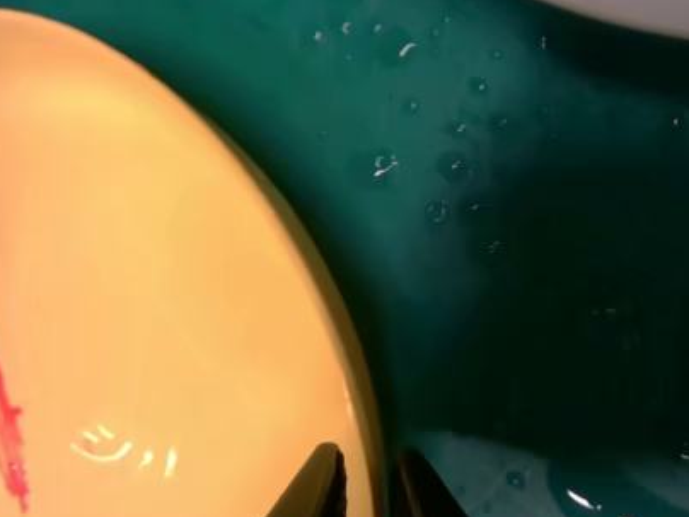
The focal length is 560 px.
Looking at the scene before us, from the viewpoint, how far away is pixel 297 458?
4.58 inches

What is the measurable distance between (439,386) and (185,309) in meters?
0.059

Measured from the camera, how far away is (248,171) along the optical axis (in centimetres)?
11.2

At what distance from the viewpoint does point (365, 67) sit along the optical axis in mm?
101

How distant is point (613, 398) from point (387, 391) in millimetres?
41

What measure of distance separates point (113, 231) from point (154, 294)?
0.058 ft

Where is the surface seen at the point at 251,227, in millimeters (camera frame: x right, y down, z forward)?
(-19, -6, 114)

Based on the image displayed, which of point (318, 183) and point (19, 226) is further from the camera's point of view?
point (19, 226)

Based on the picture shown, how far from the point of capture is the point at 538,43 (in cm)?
8.9

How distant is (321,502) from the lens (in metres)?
0.070

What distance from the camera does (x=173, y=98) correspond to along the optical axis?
11.7 centimetres

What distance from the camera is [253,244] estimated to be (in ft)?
0.376

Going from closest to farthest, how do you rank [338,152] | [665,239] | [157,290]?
[665,239], [338,152], [157,290]

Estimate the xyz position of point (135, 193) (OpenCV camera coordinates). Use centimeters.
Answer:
(-4.7, -1.4, 12.6)

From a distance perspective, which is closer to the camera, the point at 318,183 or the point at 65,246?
the point at 318,183

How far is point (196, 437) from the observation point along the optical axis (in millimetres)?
130

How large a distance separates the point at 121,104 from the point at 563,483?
11.8cm

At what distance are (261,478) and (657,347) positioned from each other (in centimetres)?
8.4

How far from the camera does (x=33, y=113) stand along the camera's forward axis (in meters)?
0.135

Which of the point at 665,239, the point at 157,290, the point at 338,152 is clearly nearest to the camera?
the point at 665,239

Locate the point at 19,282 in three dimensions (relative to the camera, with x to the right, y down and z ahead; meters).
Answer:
(-0.085, 0.006, 0.147)

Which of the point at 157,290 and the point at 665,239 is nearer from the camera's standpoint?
the point at 665,239

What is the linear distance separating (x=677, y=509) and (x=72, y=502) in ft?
0.482
